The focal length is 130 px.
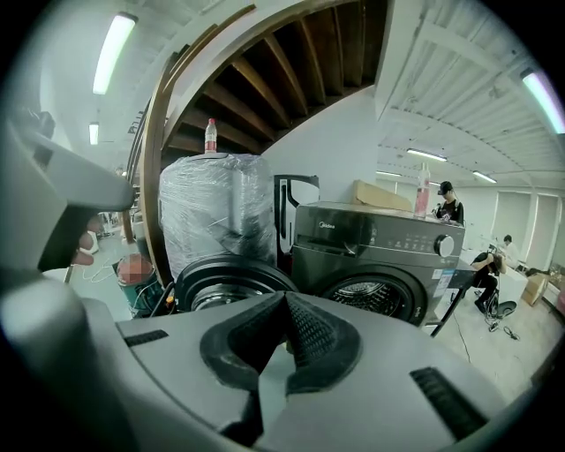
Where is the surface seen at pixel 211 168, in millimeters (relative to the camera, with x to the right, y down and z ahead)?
(-332, -264, 522)

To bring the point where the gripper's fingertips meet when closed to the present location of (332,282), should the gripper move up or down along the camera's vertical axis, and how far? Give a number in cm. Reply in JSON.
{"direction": "down", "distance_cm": 13.3}

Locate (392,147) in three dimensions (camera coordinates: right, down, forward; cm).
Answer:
(310.7, -231.9, 293.3)

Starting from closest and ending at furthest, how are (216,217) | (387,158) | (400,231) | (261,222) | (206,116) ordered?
(400,231), (216,217), (261,222), (206,116), (387,158)

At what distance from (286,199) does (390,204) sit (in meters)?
0.951

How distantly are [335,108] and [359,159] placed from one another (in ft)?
2.530

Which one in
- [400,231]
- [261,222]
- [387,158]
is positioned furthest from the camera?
[387,158]

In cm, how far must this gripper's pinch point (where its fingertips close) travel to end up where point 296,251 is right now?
35.2

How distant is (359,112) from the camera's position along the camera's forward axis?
1.301m

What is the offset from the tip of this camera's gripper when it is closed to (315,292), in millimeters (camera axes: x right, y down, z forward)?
(116, 187, 348)

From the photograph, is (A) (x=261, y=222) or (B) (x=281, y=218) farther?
(B) (x=281, y=218)

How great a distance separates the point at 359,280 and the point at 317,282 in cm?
14.3

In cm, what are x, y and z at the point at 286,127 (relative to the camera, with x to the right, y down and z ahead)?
(0.8, -132.2, 152.8)

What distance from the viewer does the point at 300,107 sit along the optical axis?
1.244m

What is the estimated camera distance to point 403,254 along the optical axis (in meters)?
0.313

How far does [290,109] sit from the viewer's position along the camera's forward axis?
4.233ft

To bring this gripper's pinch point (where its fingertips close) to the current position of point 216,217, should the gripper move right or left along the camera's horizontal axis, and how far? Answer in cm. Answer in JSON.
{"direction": "left", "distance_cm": 30.9}

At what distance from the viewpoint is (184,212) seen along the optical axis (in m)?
0.578

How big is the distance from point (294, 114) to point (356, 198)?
135.2 centimetres

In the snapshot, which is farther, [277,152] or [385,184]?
[385,184]

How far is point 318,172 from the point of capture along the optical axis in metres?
1.648

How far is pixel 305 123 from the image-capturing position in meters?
1.513

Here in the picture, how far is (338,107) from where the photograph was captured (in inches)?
52.74

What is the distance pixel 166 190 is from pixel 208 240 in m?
0.405

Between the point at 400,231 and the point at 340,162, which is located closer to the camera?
the point at 400,231

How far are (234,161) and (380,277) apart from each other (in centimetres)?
72.0

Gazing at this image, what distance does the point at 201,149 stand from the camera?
1148 mm
